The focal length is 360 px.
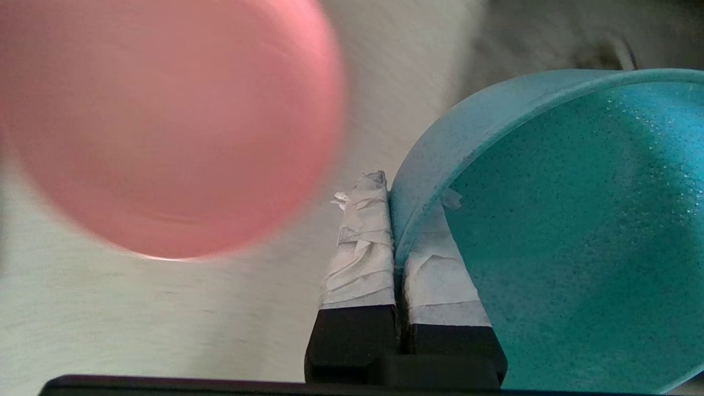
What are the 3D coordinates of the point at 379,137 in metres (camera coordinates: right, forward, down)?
(0.019, 0.252, -0.046)

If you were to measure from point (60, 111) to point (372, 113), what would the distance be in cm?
20.2

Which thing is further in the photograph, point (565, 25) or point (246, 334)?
point (565, 25)

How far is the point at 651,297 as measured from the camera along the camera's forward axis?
167 millimetres

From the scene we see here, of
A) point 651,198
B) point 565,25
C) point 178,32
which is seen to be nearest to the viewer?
point 651,198

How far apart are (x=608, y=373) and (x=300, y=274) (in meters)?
0.198

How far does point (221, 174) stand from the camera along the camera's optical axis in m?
0.249

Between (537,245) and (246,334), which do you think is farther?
(246,334)

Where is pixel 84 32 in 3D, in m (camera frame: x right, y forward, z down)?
(-0.165, 0.219, -0.105)

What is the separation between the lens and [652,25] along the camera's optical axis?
457 millimetres

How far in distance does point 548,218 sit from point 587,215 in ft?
0.061

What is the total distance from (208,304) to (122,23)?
0.666ft

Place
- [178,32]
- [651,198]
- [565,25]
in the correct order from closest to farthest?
[651,198] < [178,32] < [565,25]

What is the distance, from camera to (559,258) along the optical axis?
18.6cm

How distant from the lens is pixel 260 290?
0.279 meters

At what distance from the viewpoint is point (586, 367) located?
0.558 ft

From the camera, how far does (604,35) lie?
17.98 inches

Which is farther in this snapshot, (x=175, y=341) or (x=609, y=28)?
(x=609, y=28)

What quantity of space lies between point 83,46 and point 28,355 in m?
0.236

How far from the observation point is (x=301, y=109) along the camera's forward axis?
243 millimetres

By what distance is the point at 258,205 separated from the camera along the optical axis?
0.826 feet

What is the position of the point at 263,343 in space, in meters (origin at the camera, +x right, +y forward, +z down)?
(-0.072, 0.289, 0.114)

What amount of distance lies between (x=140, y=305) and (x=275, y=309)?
103 millimetres
